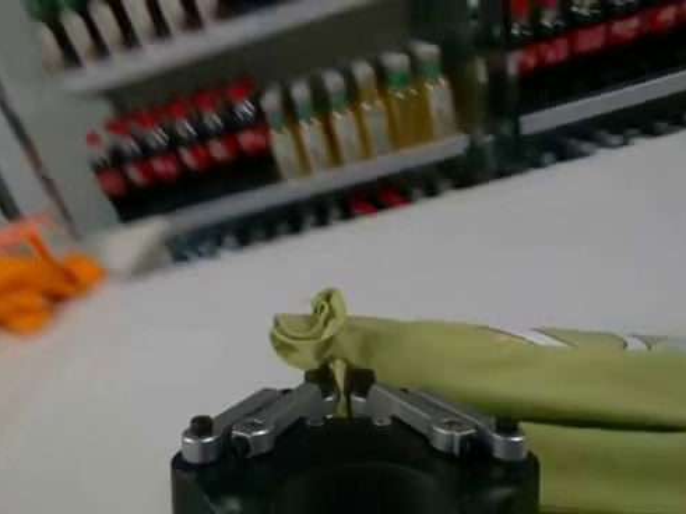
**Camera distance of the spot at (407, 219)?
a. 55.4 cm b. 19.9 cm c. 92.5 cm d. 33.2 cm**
a. 55.4 cm

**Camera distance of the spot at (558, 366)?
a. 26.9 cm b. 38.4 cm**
a. 26.9 cm

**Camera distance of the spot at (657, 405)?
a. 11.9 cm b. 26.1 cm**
b. 26.1 cm

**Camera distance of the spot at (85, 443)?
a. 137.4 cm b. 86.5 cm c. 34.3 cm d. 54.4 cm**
c. 34.3 cm

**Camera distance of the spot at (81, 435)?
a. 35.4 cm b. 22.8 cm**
a. 35.4 cm

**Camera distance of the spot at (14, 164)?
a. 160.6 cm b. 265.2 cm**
a. 160.6 cm

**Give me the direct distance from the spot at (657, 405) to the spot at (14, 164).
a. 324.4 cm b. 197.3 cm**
b. 197.3 cm

